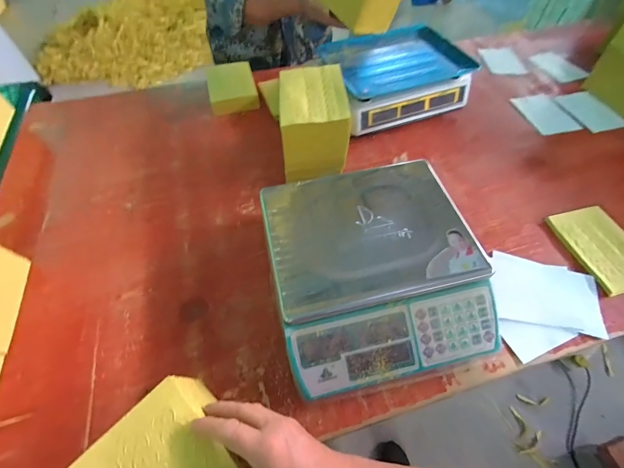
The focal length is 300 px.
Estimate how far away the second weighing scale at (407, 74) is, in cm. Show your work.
Endpoints: (348, 95), (478, 63)
Real size ≈ 33.3 cm
Apparent size = √((478 - 348)² + (95 - 63)²) = 134 px
Depth = focal length · real size / apparent size = 300 · 33.3 / 134 = 74.6 cm
